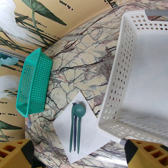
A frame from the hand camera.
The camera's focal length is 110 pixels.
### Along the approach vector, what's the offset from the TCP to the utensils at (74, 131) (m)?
The utensils at (74, 131) is 0.183 meters ahead.

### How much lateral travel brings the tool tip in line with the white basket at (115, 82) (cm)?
Should be 7.0 centimeters to the right.

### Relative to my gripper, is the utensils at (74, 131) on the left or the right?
My answer: left.

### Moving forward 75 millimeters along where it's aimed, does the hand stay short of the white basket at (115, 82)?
Yes.

